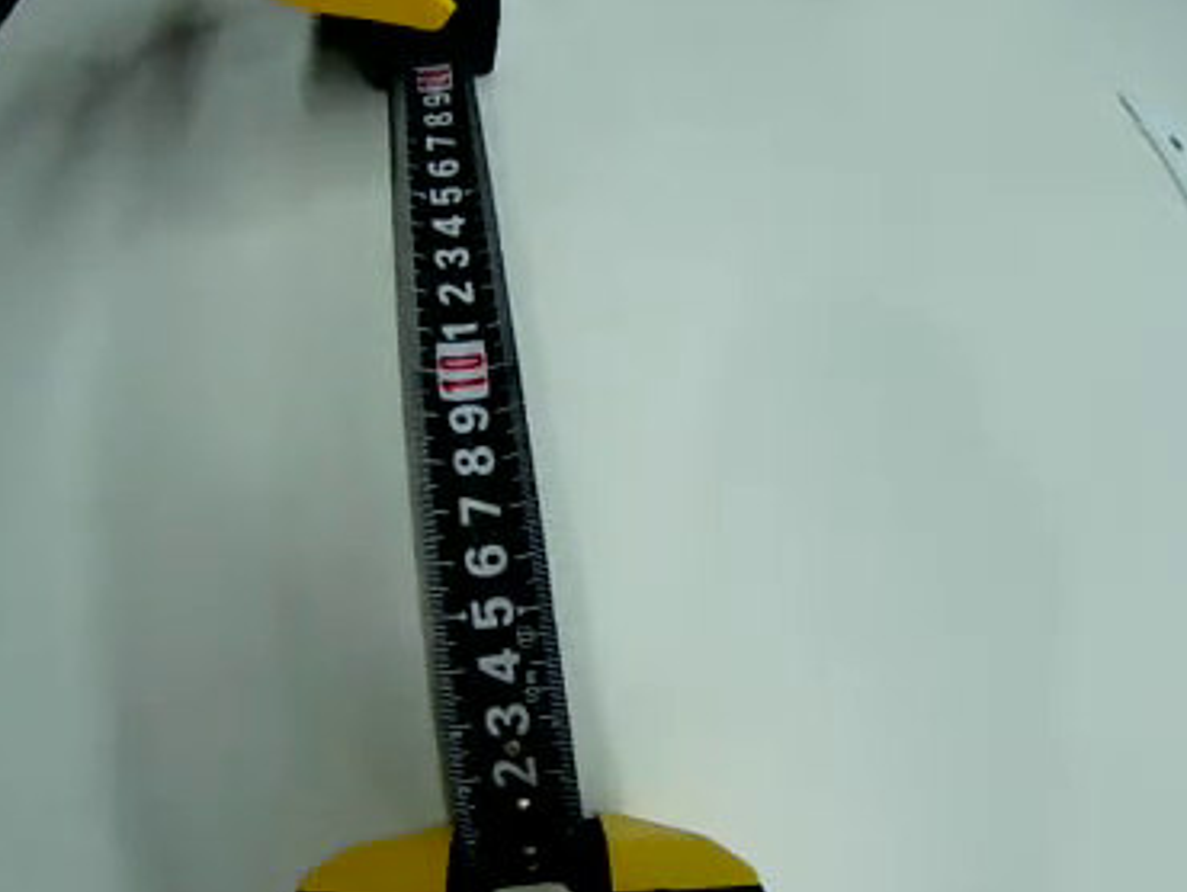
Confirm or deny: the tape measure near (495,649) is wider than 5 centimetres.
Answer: no
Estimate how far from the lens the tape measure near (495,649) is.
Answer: 11.7 centimetres
